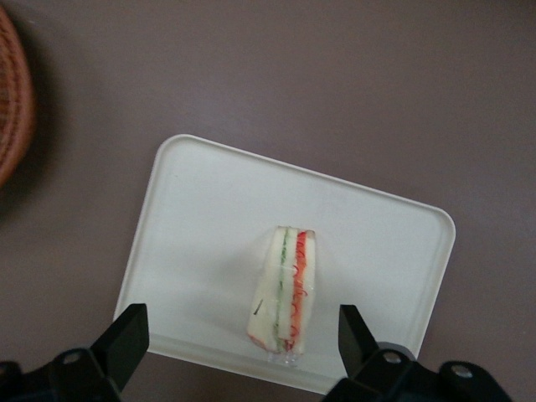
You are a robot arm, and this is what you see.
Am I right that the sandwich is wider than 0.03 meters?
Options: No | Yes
Yes
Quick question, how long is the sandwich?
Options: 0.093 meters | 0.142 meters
0.142 meters
